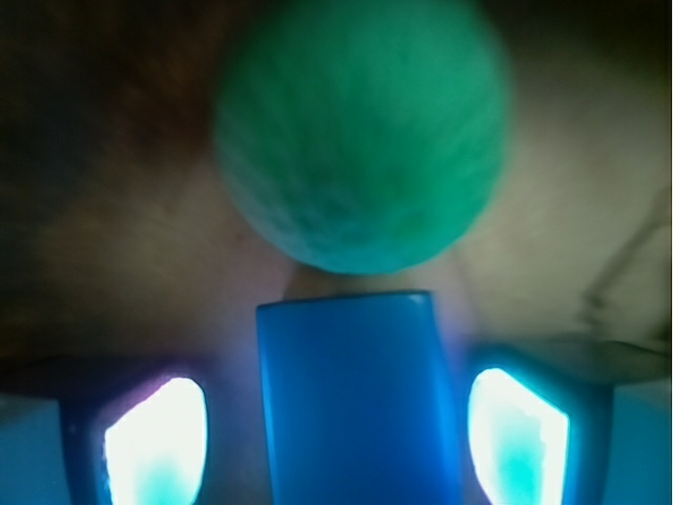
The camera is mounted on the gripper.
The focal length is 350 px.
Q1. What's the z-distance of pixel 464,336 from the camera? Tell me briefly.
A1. It's about 7.2 cm away.

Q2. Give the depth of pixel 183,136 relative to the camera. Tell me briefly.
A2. 7.5 cm from the camera.

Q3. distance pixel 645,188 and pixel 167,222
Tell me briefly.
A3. About 10.3 cm.

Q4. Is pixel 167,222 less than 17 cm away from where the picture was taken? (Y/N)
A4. Y

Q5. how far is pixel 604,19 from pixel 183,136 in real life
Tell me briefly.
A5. About 9.7 cm apart.

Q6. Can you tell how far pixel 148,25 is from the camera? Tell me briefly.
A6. Roughly 7.4 cm from the viewpoint.

